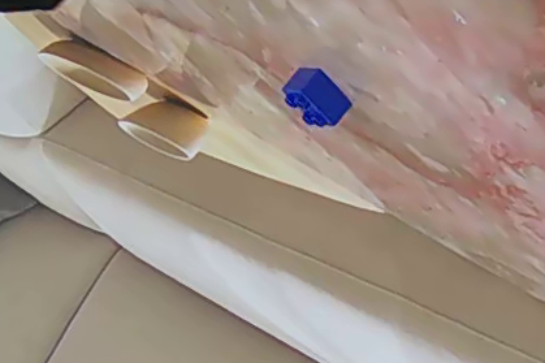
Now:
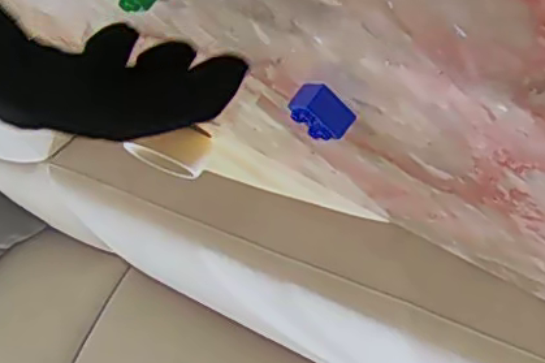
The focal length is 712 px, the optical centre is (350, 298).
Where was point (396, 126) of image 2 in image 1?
[392, 115]
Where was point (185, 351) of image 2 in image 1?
[172, 336]
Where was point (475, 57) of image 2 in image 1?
[474, 46]
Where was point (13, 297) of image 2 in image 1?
[1, 274]
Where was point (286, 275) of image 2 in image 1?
[278, 263]
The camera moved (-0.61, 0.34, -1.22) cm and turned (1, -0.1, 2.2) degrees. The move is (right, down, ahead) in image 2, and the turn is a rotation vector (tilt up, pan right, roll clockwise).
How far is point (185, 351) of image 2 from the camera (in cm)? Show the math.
In image 1: (172, 336)
Lens distortion: small
Without the rotation = (172, 336) rotated by (-1, 0.1, -2.2) degrees = (175, 355)
Shift in x = 175 - 185 = -10 px
Pixels from centre = 175 - 350 = -175 px
Depth = (focal length * move right - pixels from centre * move ahead) / shift = (712 * (-0.61) - (-175) * (-1.22)) / (-10) = (-434.32 - 213.5) / (-10) = -647.82 / (-10) = 64.8 cm
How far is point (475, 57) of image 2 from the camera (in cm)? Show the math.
In image 1: (474, 46)
Lens distortion: small
Without the rotation = (474, 46) rotated by (-1, 0.1, -2.2) degrees = (465, 55)
Shift in x = 465 - 475 = -10 px
Pixels from centre = 465 - 350 = 115 px
Depth = (focal length * move right - pixels from centre * move ahead) / shift = (712 * (-0.61) - 115 * (-1.22)) / (-10) = (-434.32 - (-140.3)) / (-10) = -294.02 / (-10) = 29.4 cm
